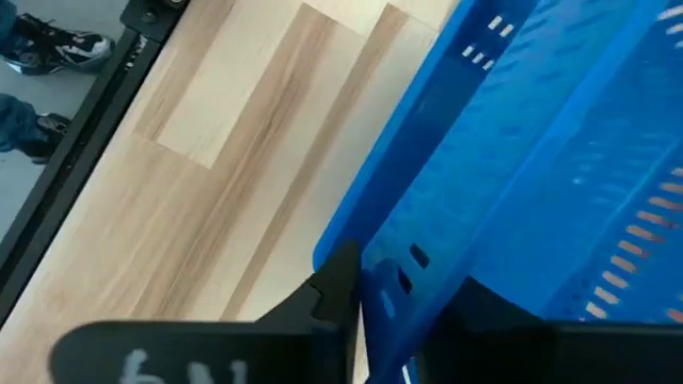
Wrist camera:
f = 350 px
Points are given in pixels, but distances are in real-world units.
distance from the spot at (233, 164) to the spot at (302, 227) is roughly 5.2 centimeters
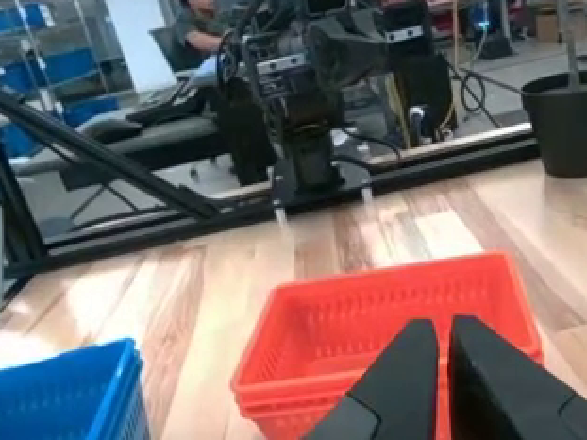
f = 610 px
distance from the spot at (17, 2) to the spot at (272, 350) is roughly 437.5 centimeters
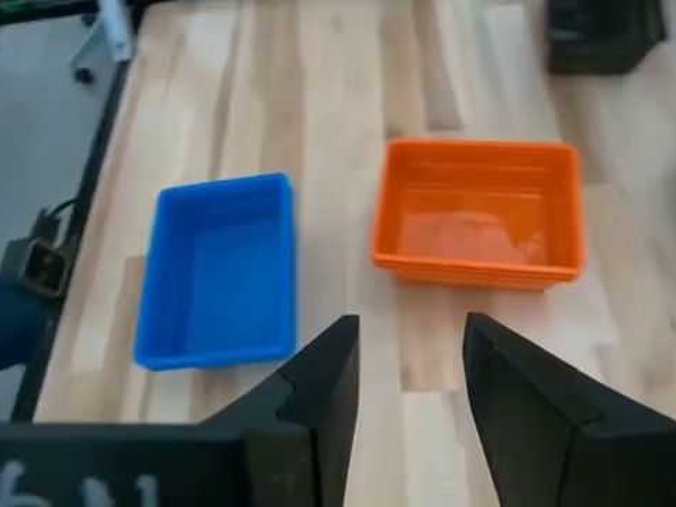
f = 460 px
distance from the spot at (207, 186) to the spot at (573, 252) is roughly 30.5 centimeters
